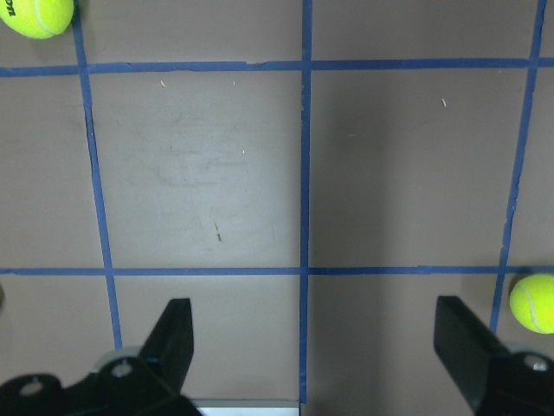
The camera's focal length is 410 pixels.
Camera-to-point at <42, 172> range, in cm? Approx. 46.7 cm
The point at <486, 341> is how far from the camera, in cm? Approx. 11.1 cm
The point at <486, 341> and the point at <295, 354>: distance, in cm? Approx. 45.2 cm
